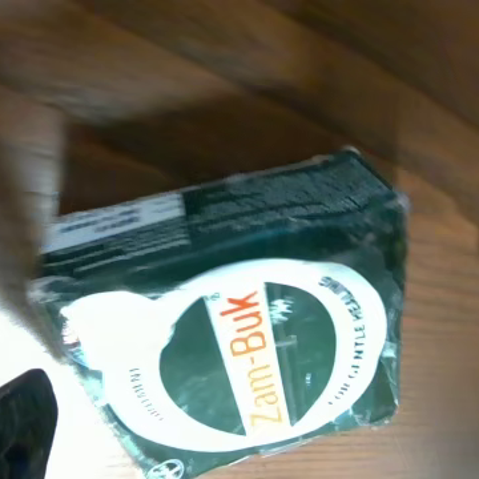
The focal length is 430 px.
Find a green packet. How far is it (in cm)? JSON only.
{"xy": [216, 292], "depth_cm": 7.2}
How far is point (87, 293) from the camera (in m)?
0.07
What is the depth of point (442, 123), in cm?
9.3
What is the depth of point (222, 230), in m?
0.07
